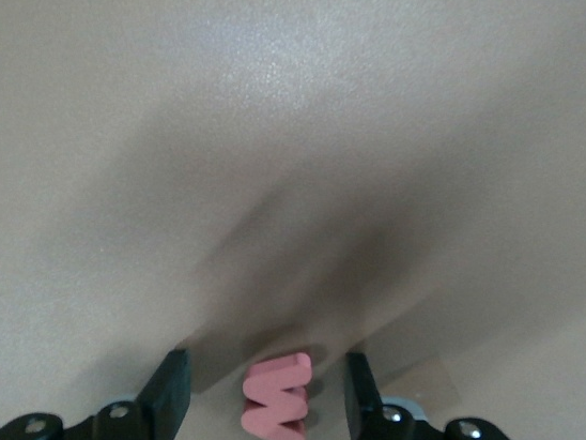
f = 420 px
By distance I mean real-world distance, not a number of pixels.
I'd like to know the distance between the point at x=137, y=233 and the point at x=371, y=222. Around 0.081 meters
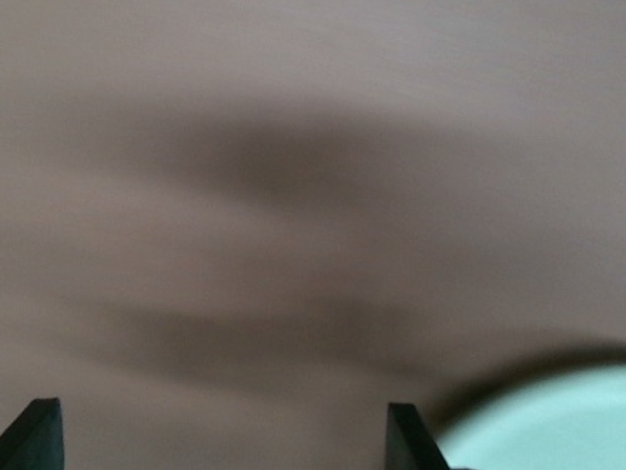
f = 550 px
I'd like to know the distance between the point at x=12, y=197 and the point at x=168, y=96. Around 0.083 meters
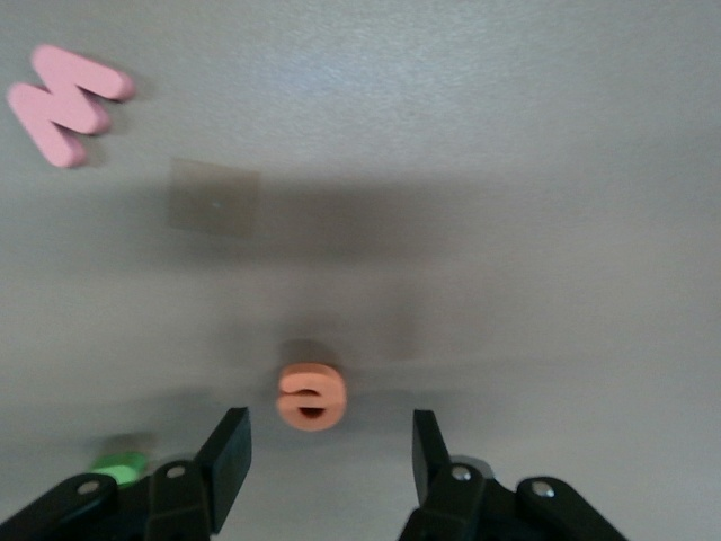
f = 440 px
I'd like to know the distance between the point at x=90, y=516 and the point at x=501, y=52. Around 0.168 meters
